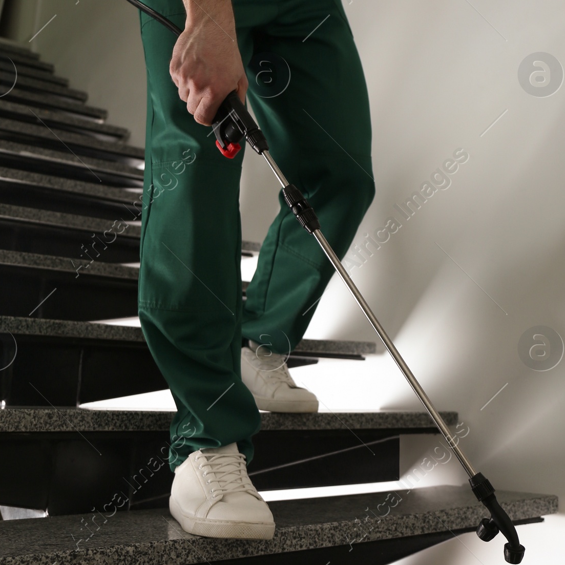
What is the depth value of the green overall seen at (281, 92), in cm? Depth: 212.5 centimetres.
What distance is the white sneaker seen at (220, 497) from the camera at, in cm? The white sneaker seen at (220, 497) sits about 162.3 centimetres away.
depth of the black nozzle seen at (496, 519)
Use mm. Approximately 1731 millimetres.
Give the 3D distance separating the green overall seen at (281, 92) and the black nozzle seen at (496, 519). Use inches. 35.1 inches or so.
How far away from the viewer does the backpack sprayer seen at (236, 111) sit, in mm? About 1693 millimetres.
